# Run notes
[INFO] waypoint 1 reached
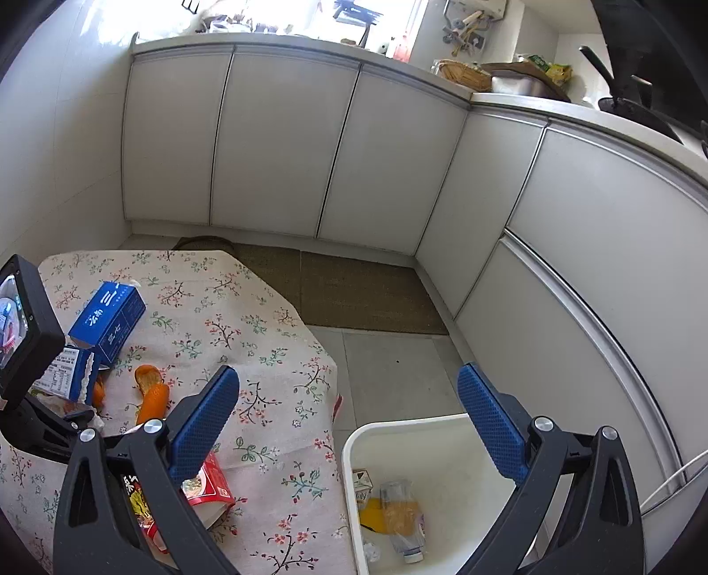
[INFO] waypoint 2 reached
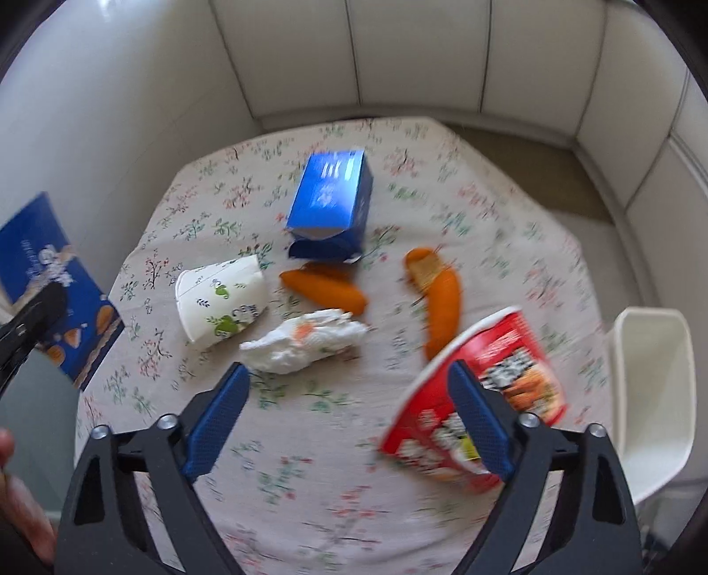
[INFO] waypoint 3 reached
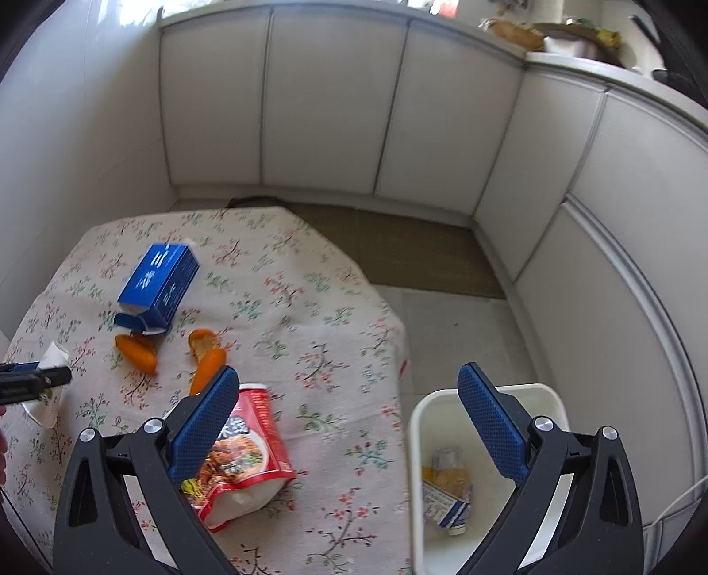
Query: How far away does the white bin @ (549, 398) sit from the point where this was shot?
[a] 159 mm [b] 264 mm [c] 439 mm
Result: [b] 264 mm
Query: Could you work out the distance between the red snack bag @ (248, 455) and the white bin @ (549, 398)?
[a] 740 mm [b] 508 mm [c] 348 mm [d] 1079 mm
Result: [c] 348 mm
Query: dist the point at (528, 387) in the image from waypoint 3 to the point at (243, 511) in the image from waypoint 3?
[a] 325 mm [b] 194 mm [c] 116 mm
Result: [a] 325 mm
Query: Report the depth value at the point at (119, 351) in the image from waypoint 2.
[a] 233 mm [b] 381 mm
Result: [a] 233 mm
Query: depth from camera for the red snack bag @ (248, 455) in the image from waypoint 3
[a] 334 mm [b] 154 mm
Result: [b] 154 mm
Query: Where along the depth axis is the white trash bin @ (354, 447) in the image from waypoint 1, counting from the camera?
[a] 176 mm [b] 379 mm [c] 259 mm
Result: [c] 259 mm
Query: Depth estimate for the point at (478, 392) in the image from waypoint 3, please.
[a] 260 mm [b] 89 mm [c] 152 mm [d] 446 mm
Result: [b] 89 mm
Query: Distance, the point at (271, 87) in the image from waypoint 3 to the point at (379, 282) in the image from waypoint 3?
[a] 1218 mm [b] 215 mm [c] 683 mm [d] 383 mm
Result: [c] 683 mm
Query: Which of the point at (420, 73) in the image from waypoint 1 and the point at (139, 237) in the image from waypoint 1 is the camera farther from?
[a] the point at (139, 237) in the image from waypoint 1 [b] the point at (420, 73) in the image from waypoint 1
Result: [a] the point at (139, 237) in the image from waypoint 1
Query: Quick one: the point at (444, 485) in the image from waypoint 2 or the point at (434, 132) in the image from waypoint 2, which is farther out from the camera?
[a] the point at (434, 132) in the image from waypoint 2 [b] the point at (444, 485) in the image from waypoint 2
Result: [a] the point at (434, 132) in the image from waypoint 2
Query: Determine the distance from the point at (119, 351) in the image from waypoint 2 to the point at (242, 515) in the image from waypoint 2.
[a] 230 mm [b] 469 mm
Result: [a] 230 mm
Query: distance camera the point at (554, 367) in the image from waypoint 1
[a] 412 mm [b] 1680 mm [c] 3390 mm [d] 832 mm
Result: [a] 412 mm
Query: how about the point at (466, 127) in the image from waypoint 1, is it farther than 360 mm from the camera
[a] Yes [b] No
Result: [a] Yes
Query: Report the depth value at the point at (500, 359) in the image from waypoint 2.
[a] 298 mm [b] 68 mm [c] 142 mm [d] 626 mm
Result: [c] 142 mm
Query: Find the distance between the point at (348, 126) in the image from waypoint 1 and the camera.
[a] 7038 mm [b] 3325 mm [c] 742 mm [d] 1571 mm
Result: [c] 742 mm
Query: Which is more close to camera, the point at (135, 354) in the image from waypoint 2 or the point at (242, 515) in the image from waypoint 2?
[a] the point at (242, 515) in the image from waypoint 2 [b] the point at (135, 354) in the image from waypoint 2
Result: [a] the point at (242, 515) in the image from waypoint 2
